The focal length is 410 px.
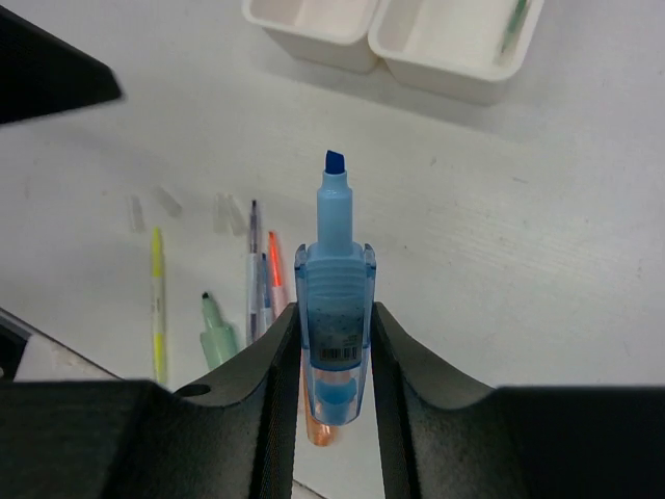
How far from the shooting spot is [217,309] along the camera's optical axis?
1.123ft

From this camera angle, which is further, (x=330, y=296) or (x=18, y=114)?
(x=18, y=114)

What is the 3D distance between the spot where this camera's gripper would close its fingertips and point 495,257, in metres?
0.18

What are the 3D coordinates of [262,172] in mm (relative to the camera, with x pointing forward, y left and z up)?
(344, 66, 70)

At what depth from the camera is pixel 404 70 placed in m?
0.28

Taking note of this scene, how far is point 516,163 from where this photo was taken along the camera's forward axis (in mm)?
293

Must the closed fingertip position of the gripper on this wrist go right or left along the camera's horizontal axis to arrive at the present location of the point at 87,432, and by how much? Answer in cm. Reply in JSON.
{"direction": "left", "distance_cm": 1.9}

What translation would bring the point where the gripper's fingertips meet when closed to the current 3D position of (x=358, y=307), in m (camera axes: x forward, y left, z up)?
(-0.018, -0.007, 0.001)

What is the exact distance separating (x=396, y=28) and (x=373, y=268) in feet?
0.75

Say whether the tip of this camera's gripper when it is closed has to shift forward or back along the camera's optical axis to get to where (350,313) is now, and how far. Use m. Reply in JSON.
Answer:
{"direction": "back", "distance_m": 0.018}

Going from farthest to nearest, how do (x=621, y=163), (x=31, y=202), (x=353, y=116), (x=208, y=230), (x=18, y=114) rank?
(x=31, y=202) → (x=208, y=230) → (x=353, y=116) → (x=621, y=163) → (x=18, y=114)

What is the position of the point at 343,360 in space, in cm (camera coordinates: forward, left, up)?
(13.3, -0.1, -3.4)

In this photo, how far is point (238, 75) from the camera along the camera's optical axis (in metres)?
0.36

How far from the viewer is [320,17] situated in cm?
33.7

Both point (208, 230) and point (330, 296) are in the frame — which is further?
point (208, 230)

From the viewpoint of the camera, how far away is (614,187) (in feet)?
0.91

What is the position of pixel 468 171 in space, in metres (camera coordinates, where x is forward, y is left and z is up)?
(0.302, -0.094, 0.063)

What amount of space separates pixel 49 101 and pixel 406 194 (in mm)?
225

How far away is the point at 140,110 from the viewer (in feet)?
1.25

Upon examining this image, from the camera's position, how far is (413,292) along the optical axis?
30.4 centimetres

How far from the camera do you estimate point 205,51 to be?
369mm

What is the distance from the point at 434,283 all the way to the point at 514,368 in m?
0.08

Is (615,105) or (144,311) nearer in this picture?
(615,105)

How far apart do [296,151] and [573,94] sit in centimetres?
21.0

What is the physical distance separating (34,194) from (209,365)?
0.26 m

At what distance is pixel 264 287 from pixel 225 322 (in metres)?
0.05

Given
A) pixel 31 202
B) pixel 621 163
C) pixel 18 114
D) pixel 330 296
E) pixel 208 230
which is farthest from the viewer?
pixel 31 202
